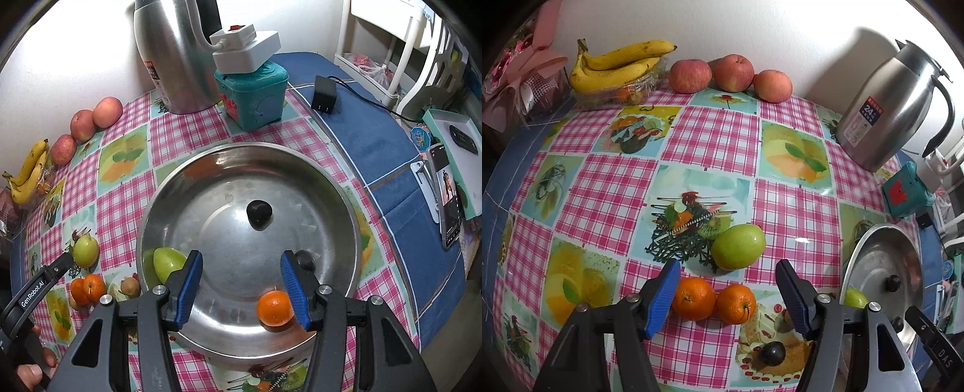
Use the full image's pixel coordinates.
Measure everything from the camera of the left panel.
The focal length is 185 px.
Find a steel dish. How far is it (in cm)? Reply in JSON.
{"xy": [331, 193], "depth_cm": 18.3}
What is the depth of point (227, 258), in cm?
19.8
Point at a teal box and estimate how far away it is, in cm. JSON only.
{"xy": [253, 96], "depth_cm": 19.4}
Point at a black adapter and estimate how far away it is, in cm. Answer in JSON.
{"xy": [324, 94], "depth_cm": 22.8}
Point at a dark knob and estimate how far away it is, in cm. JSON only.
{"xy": [259, 213], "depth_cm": 19.3}
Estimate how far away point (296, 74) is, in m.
0.309
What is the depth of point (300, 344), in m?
0.129
